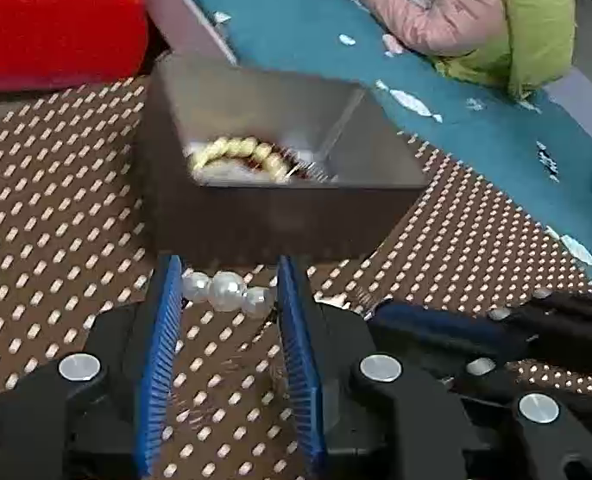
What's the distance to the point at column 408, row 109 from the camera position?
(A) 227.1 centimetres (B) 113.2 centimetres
B

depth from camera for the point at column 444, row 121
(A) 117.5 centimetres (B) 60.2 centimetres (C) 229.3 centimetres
A

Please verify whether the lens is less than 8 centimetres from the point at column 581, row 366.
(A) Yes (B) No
B

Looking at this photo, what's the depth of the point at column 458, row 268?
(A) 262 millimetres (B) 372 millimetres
B

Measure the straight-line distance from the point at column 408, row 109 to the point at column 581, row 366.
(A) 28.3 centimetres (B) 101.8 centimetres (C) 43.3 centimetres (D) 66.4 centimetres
B

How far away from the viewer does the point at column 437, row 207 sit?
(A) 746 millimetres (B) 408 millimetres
B

